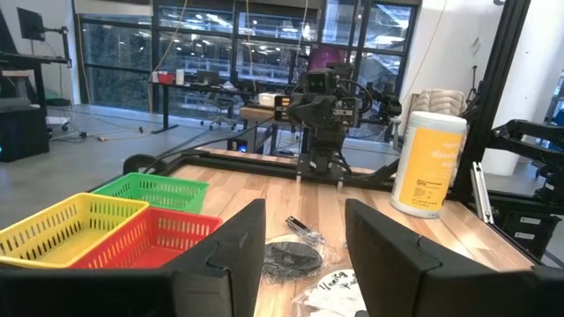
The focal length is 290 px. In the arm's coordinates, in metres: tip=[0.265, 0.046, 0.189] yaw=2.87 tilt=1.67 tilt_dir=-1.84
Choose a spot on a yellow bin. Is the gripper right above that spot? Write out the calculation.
Yellow bin: pixel (44, 242)
Spot straight below the gripper: below the image
Error right in the image ≈ -0.298 m
Error up in the image ≈ 0.219 m
Image right, in the arm's axes = (cos(yaw), sin(yaw)) = (cos(2.87), sin(2.87)) = (-0.963, 0.268)
Image up, in the arm's axes = (-sin(yaw), cos(yaw)) = (-0.268, -0.963)
Move = error right * image right + error up * image up = -0.298 * (-0.963, 0.268) + 0.219 * (-0.268, -0.963) = (0.228, -0.291) m
Goal = tip + move = (0.265, 0.046) + (0.228, -0.291) = (0.493, -0.245) m
Distance to move = sqrt(0.228^2 + (-0.291)^2) = 0.370 m
Lined up (within 0.02 m)? 0.370 >= 0.02, so no
